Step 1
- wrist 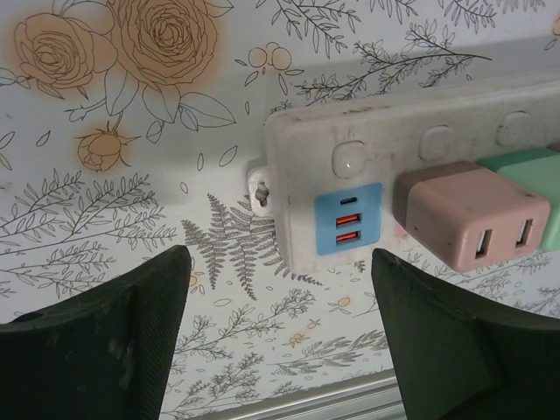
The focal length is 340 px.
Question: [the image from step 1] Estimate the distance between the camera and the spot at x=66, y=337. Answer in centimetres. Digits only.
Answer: 6.4

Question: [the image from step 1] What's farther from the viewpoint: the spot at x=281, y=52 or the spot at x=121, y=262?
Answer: spot at x=121, y=262

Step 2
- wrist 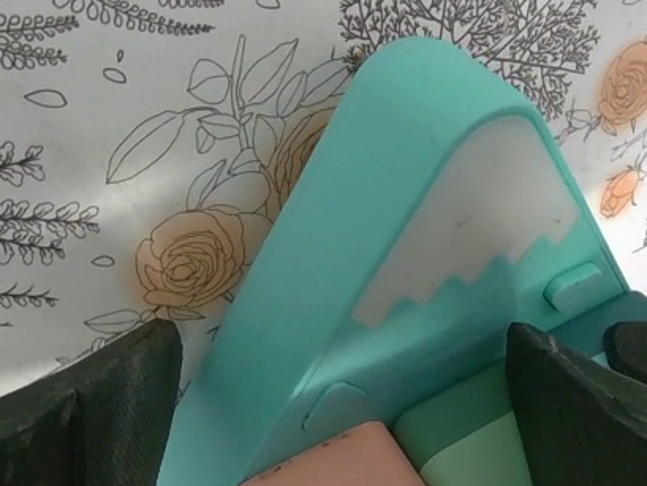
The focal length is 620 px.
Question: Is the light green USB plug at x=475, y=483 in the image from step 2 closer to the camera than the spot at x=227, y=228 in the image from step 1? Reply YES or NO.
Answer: YES.

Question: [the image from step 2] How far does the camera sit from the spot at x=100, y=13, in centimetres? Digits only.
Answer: 11.5

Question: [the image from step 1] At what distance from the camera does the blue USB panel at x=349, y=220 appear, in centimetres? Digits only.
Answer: 16.6

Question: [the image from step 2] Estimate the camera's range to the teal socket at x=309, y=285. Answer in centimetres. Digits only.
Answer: 12.4

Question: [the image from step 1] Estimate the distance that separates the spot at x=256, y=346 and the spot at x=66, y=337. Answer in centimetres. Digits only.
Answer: 18.5

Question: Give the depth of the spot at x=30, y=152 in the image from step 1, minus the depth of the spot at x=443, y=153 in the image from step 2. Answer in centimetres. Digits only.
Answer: 3.7

